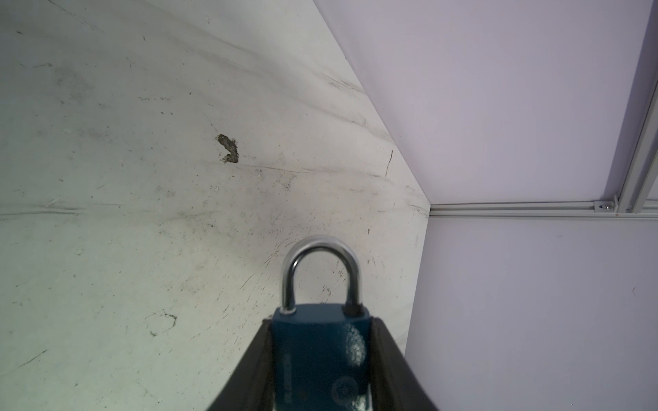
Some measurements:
(1) Could you estimate how far the spot at pixel x=385, y=102 is from the camera, in cm?
Solution: Looks like 49.7 cm.
(2) Tell me the distance from the camera to the blue padlock at x=320, y=355. In cm, please.
Solution: 7.9 cm from the camera.
(3) What distance separates the spot at pixel x=73, y=67 from the camera, in cm?
Solution: Roughly 17.3 cm.
